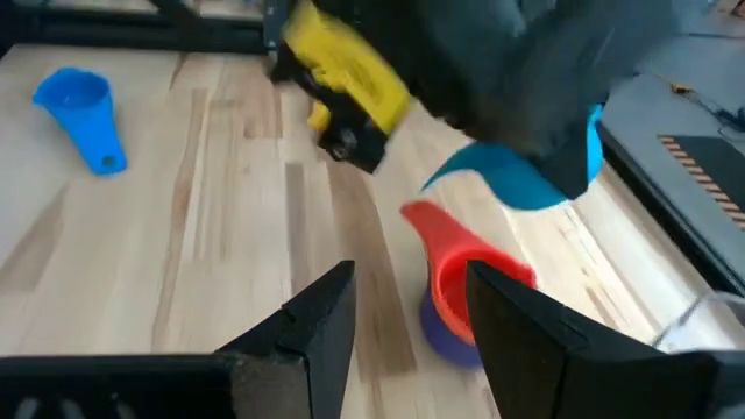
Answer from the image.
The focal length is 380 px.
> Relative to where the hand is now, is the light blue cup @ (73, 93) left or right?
Left.
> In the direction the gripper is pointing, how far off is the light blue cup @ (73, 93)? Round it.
0.31 metres.
